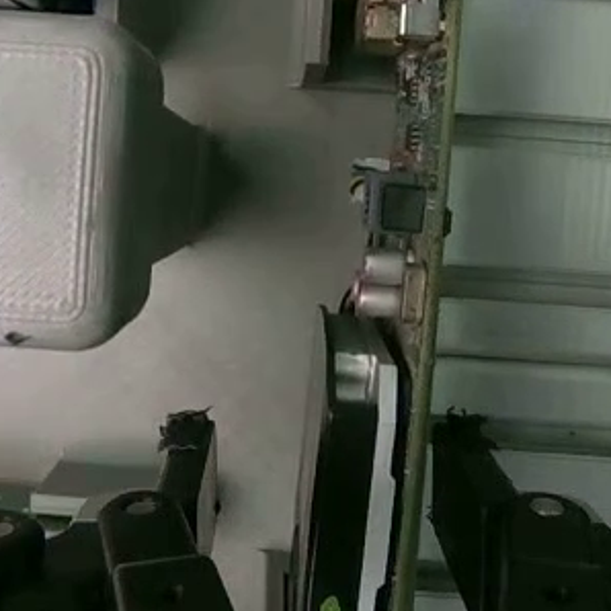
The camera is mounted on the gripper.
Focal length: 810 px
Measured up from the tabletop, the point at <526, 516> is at 11 cm.
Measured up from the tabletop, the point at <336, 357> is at 7 cm.
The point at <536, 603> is 13 cm above the tabletop.
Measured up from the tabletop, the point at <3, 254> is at 14 cm.
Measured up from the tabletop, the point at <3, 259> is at 14 cm.
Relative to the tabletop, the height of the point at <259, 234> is 0 cm.
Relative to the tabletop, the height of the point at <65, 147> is 14 cm.
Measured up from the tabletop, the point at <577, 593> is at 12 cm.
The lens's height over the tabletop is 21 cm.
